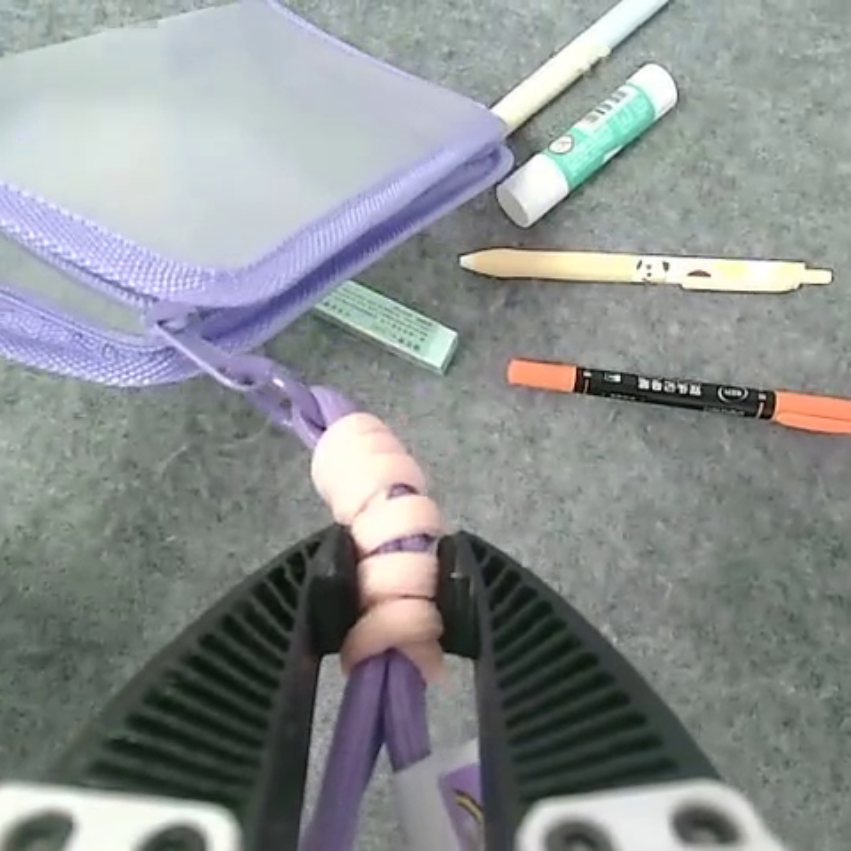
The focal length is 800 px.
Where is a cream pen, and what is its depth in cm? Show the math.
Position in the image: (646, 270)
Edge pixels: (459, 263), (831, 279)
Size in pixels = √((831 − 459)² + (279 − 263)²) = 372 px
Physical size ≈ 15.2 cm
Depth = focal length × physical size ÷ size in pixels = 800 × 15.2 ÷ 372 = 32.7 cm
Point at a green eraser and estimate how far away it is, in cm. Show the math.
Position in the image: (389, 325)
Edge pixels: (378, 343), (398, 303)
Size in pixels = √((398 − 378)² + (343 − 303)²) = 45 px
Physical size ≈ 1.7 cm
Depth = focal length × physical size ÷ size in pixels = 800 × 1.7 ÷ 45 = 30.2 cm
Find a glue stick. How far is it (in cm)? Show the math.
Position in the image: (593, 139)
Edge pixels: (505, 213), (671, 77)
Size in pixels = √((671 − 505)² + (213 − 77)²) = 215 px
Physical size ≈ 9.3 cm
Depth = focal length × physical size ÷ size in pixels = 800 × 9.3 ÷ 215 = 34.6 cm
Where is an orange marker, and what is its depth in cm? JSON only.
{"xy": [694, 394], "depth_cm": 30.8}
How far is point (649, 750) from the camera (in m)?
0.09
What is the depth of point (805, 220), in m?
0.34
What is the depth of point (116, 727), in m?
0.08
